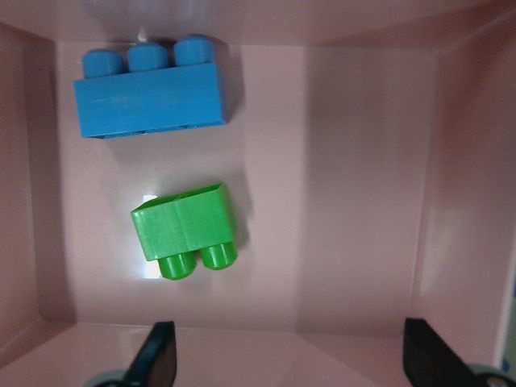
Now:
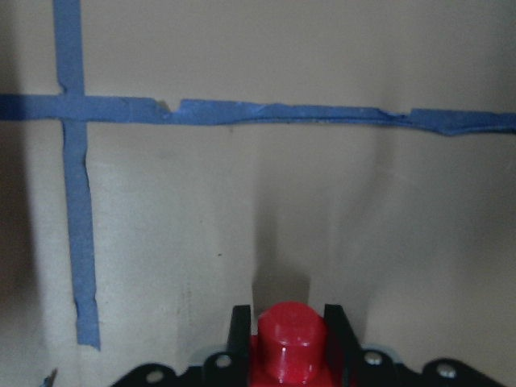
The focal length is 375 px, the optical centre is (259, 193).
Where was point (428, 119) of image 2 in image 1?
out of view
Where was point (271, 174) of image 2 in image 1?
out of view
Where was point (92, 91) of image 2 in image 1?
out of view
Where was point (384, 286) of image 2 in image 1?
out of view
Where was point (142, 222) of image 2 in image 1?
out of view
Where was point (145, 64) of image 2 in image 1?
out of view
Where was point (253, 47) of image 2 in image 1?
out of view
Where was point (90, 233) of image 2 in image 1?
out of view
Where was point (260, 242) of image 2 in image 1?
out of view
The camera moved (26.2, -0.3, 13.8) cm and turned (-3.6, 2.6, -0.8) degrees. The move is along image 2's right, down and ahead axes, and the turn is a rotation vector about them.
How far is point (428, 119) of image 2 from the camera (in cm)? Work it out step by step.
Same point in image 1: out of view, so can't triangulate
Depth ≈ 14.6 cm
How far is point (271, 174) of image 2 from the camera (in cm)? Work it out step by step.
Same point in image 1: out of view, so can't triangulate
Depth ≈ 15.1 cm
